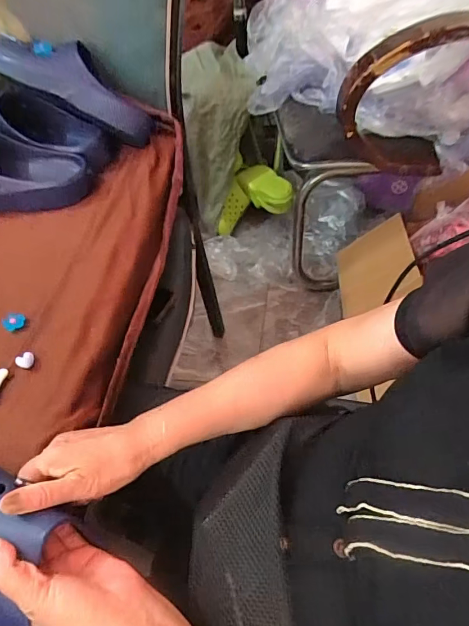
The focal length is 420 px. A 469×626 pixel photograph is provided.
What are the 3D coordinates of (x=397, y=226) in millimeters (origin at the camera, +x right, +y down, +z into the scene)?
(375, -188, 1023)

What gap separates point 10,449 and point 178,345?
344 mm

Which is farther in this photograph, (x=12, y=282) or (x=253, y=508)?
(x=12, y=282)

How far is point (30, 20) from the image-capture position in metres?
0.77

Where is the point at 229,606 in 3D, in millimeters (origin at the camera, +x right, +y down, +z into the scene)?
(-4, 220, 283)

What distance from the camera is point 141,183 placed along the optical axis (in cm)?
67.4

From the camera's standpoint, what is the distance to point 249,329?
1.25m

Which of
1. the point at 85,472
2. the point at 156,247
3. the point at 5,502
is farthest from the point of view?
the point at 156,247

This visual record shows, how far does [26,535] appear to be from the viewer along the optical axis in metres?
0.28

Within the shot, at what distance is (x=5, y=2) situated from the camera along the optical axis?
0.75 m

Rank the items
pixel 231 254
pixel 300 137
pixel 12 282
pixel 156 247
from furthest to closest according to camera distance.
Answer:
pixel 231 254 > pixel 300 137 > pixel 156 247 > pixel 12 282

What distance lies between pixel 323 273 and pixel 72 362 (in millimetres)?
1033

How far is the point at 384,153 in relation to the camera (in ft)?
3.22

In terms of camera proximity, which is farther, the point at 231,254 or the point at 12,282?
the point at 231,254

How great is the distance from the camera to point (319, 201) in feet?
5.06

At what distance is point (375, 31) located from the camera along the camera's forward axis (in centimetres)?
90.9

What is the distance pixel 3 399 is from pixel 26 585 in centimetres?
22.4

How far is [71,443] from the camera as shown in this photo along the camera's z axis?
328mm

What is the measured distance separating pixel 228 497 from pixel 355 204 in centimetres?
137.0

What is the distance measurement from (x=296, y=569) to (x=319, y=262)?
3.885 feet

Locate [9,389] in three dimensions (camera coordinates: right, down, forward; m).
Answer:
(-0.238, 0.083, 0.434)

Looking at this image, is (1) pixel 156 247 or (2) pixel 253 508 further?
(1) pixel 156 247

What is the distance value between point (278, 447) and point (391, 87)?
0.86 m
